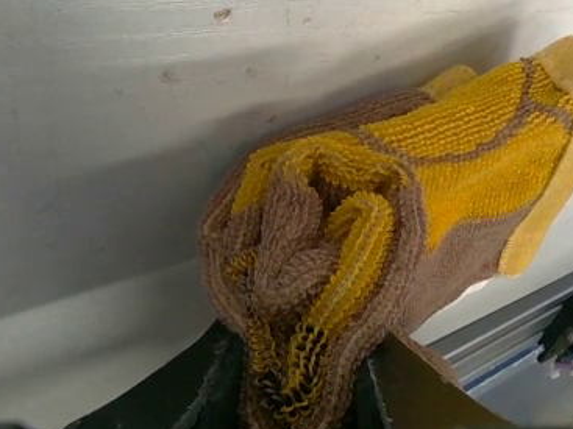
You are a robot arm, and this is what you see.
Measured from the camera, the yellow-and-brown towel at (427, 189) is 13 centimetres away.
The estimated depth of pixel (278, 400) from the camera is 11 centimetres.
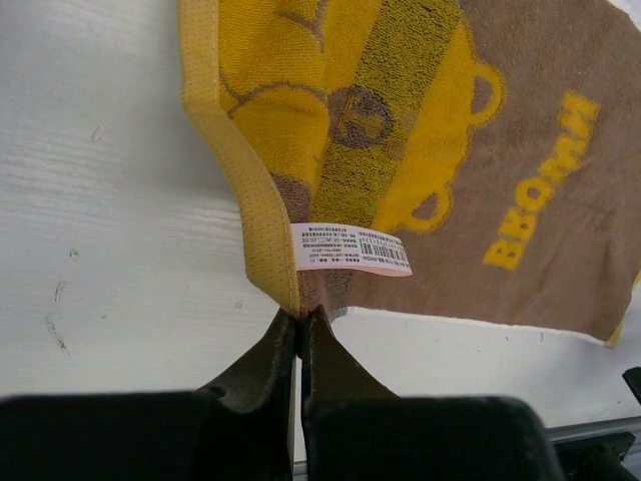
Measured from the camera, pixel (422, 239) is 27 centimetres away.
The estimated depth of the white care label at (351, 250) from the camera is 14 centimetres.
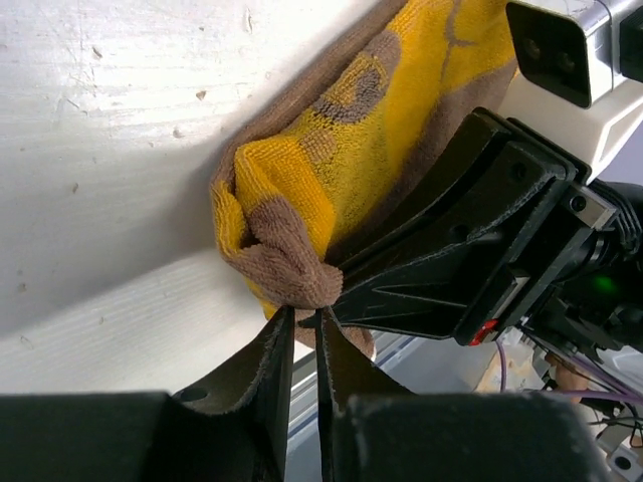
Measured from the camera, pixel (608, 187) is 20 centimetres away.
The estimated depth of the towel at (332, 171) from the camera is 17 centimetres.
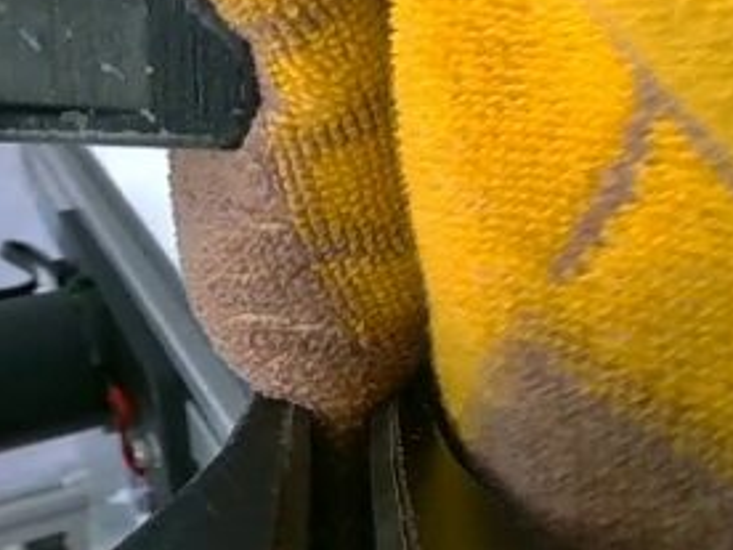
Measured from the camera, the towel at (681, 150) is 8 centimetres away.
The estimated depth of pixel (359, 495) from the camera is 12 centimetres.
